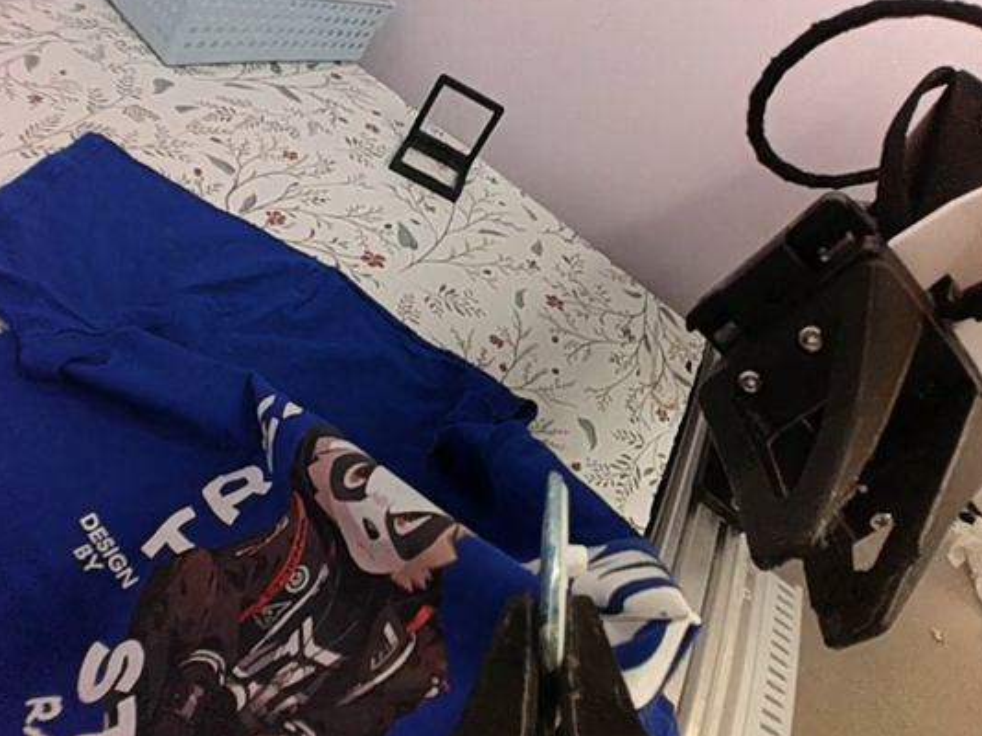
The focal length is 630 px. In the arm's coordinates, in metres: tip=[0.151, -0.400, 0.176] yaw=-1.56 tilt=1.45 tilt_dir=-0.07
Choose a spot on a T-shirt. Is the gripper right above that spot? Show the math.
T-shirt: pixel (254, 508)
Where the gripper would land: below the picture
Error right in the picture: about -0.045 m
Error up in the picture: about 0.100 m
Picture right, in the arm's axes = (cos(yaw), sin(yaw)) = (cos(-1.56), sin(-1.56)) = (0.011, -1.000)
Picture up, in the arm's axes = (-sin(yaw), cos(yaw)) = (1.000, 0.011)
Move = error right * picture right + error up * picture up = -0.045 * (0.011, -1.000) + 0.100 * (1.000, 0.011) = (0.100, 0.046) m
New position = tip + move = (0.151, -0.400) + (0.100, 0.046) = (0.251, -0.354) m
Distance to move = sqrt(0.100^2 + 0.046^2) = 0.110 m
Lined up (within 0.02 m)? 0.110 >= 0.02, so no
